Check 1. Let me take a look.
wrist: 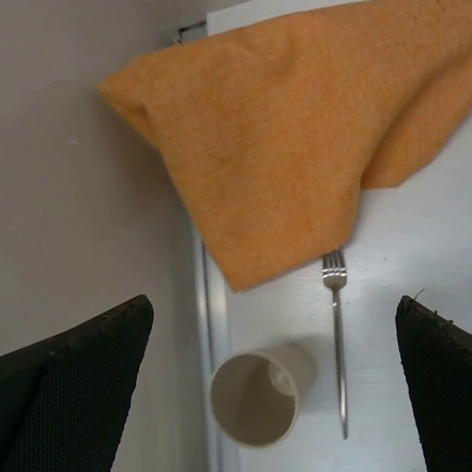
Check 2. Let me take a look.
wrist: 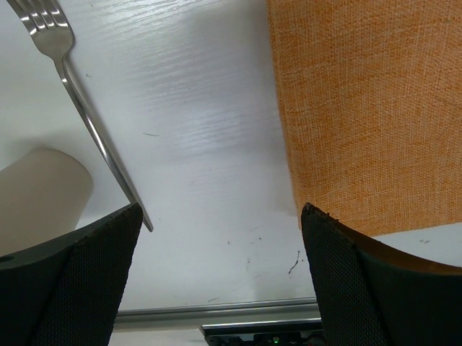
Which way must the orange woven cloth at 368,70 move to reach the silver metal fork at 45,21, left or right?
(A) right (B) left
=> B
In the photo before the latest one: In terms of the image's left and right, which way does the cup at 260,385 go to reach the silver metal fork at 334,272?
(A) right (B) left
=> A
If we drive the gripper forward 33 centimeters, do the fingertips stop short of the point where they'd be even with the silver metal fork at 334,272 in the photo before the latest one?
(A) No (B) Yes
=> A
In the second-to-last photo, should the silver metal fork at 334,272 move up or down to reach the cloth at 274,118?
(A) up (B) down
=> A
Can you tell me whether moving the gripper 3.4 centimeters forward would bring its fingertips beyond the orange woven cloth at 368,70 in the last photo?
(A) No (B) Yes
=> A
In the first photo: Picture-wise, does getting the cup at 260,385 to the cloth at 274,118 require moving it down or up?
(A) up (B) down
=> A
